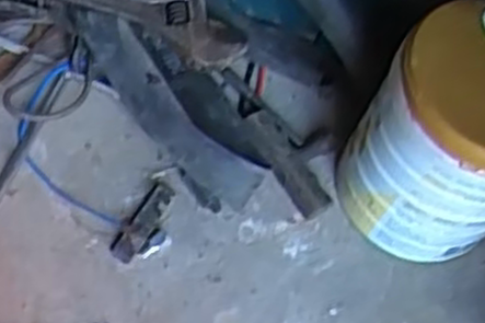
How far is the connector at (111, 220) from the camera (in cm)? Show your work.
Edge pixels: (34, 90), (156, 251)
Actual size: about 15.9 cm
Size in pixels = sqrt((156 - 34)^2 + (251 - 90)^2) = 202 px
Focal length: about 870 px
Distance from the camera = focal length * actual size / size in pixels = 870 * 15.9 / 202 = 68.5 cm
